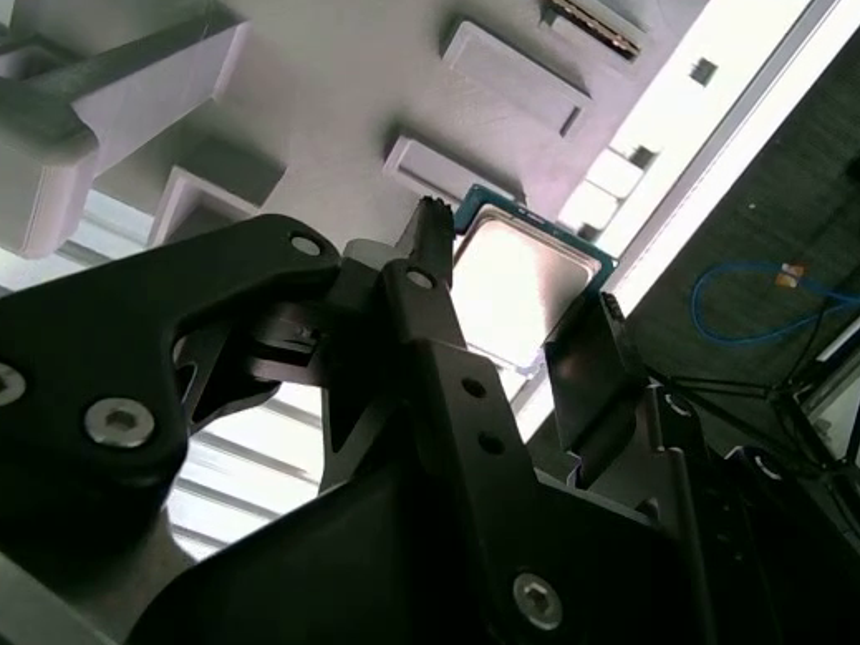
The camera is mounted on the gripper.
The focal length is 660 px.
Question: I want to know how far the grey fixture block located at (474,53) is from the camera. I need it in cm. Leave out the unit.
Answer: 23.6

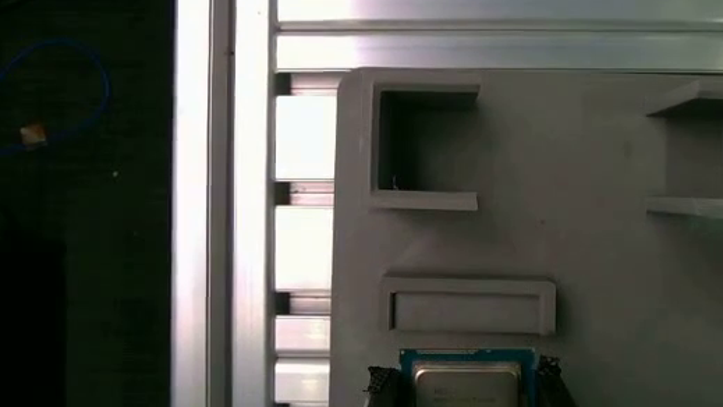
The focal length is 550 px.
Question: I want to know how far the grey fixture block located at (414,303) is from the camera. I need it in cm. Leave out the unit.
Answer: 18.2

